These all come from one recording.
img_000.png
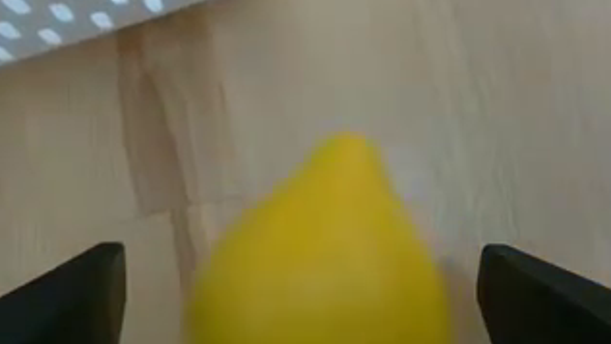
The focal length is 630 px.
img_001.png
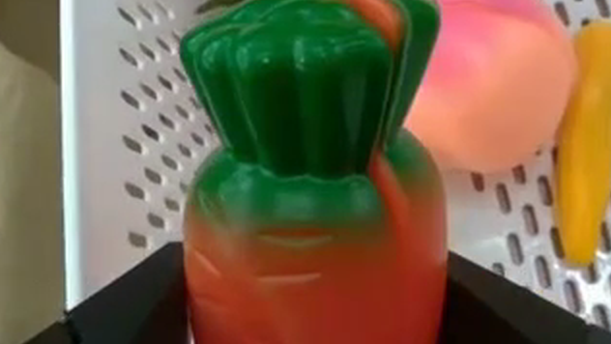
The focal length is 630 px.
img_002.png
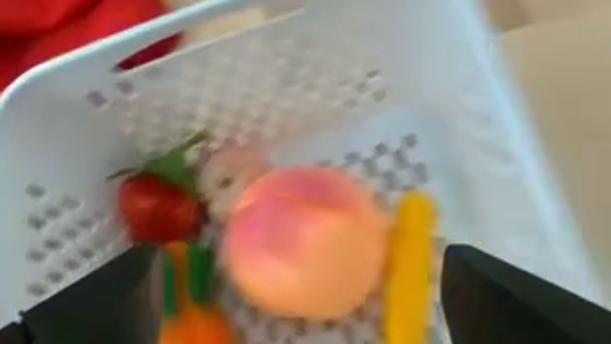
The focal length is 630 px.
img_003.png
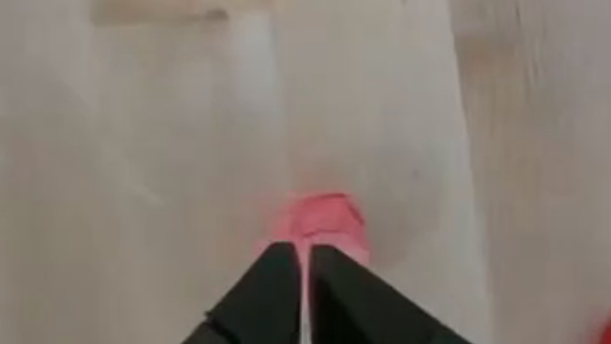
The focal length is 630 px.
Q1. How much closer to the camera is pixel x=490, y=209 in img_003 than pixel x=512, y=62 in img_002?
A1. 82 mm

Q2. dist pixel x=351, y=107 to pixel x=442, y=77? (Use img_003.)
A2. approx. 26 mm

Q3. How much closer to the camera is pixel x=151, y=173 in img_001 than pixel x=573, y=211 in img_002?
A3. 82 mm

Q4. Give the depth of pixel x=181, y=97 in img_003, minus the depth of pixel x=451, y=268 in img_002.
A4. 53 mm

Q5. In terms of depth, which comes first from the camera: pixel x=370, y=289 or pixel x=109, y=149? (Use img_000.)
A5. pixel x=370, y=289

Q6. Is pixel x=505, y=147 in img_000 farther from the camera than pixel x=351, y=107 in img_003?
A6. no

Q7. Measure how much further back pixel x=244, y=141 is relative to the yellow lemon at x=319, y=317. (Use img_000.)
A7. approx. 26 mm

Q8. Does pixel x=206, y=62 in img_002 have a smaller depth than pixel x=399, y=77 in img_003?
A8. no

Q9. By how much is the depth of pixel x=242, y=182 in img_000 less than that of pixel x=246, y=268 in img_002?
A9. 63 mm

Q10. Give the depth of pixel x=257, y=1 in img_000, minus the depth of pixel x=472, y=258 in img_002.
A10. 45 mm

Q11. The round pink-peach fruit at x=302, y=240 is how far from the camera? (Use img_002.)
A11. approx. 195 mm

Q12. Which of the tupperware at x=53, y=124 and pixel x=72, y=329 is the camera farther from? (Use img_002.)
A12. the tupperware at x=53, y=124

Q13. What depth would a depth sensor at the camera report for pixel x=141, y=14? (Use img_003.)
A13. approx. 155 mm

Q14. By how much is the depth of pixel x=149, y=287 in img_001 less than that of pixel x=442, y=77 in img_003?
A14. 85 mm

